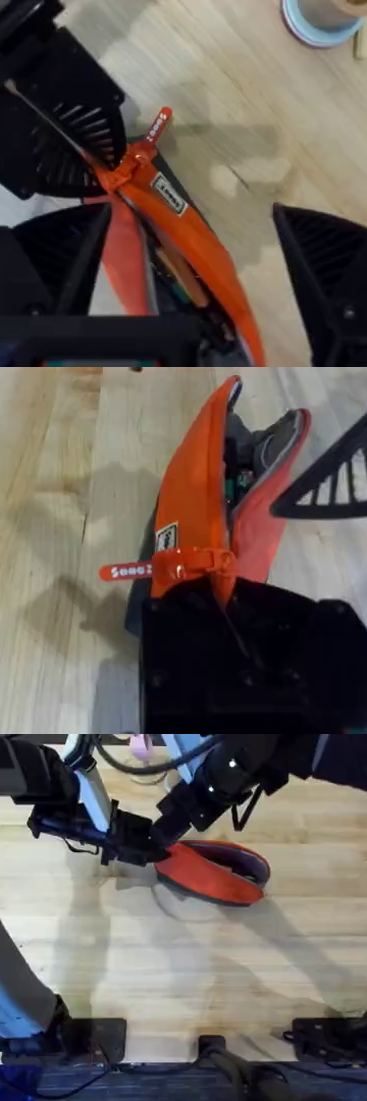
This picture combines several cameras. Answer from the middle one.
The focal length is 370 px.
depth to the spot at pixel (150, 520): 31.5 centimetres
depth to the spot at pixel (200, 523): 20.1 centimetres
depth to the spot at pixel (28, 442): 32.8 centimetres
